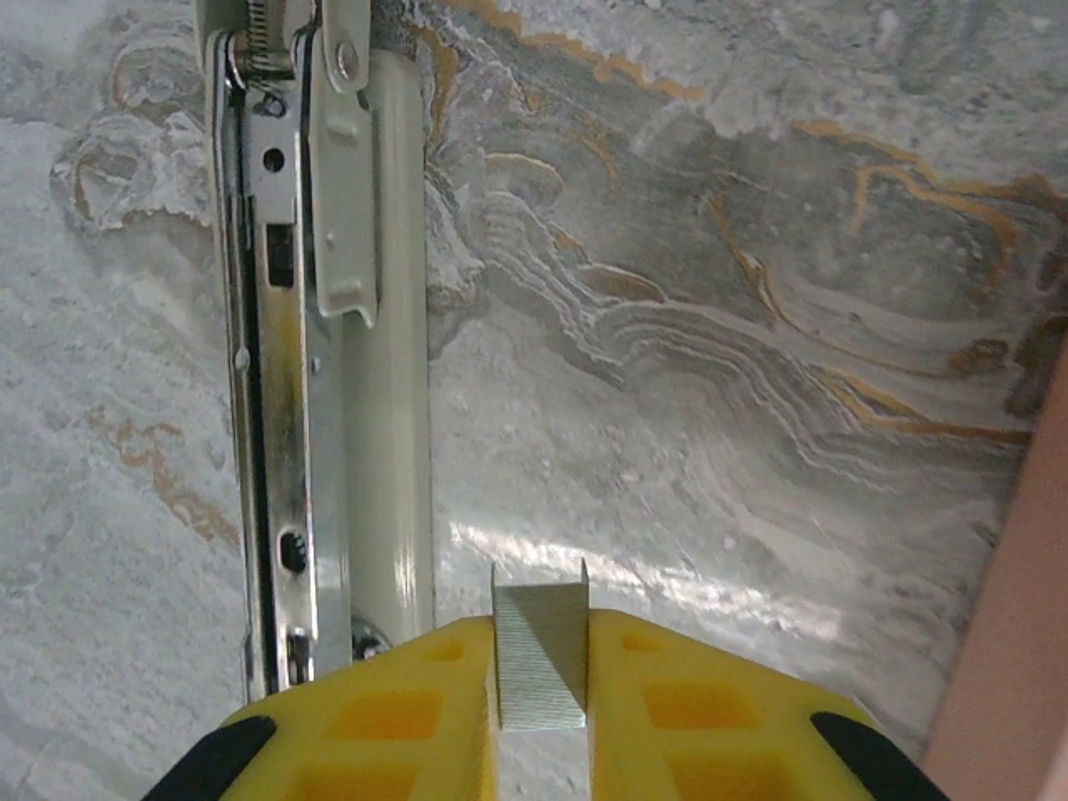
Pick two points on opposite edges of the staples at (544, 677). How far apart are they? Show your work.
Actual size: about 2.1 cm
Edges: (539, 584), (548, 729)
Size in the image = sqrt((548 - 539)^2 + (729 - 584)^2) = 145 px
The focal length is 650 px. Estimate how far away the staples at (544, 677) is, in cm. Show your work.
Depth = focal length * actual size / size in the image = 650 * 2.1 / 145 = 9.4 cm
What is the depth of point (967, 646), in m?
0.13
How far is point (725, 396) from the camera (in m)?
0.13
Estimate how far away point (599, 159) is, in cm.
12.2
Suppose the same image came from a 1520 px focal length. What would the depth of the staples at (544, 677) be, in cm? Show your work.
Depth = focal length * actual size / size in the image = 1520 * 2.1 / 145 = 22.0 cm
